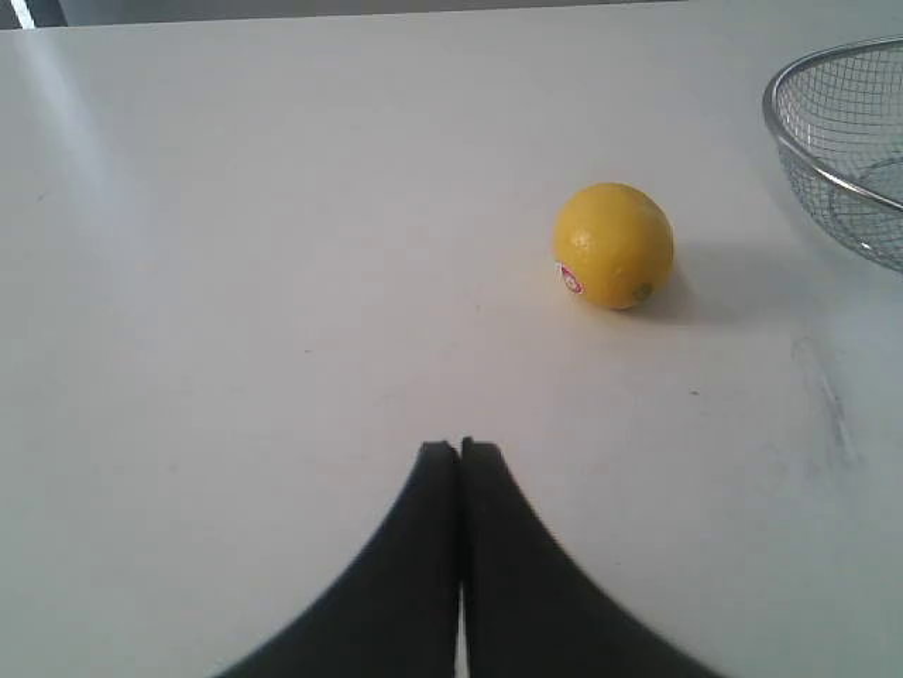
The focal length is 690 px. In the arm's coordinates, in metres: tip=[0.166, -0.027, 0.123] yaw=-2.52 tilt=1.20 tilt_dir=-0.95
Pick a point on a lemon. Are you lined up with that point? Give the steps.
Lemon: pixel (614, 247)
Spot straight below the gripper: below the image
Gap right in the image ≈ 0.073 m
Gap up in the image ≈ 0.180 m
Image right, in the arm's axes = (cos(yaw), sin(yaw)) = (cos(-2.52), sin(-2.52)) = (-0.813, -0.582)
Image up, in the arm's axes = (-sin(yaw), cos(yaw)) = (0.582, -0.813)
Move = gap right × image right + gap up × image up = 0.073 × (-0.813, -0.582) + 0.180 × (0.582, -0.813) = (0.045, -0.189) m
Target = tip + move = (0.166, -0.027) + (0.045, -0.189) = (0.211, -0.216) m
Length of the move = √(0.045² + (-0.189)²) = 0.194 m
Lined up (within 0.02 m)? 0.194 ≥ 0.02, so no
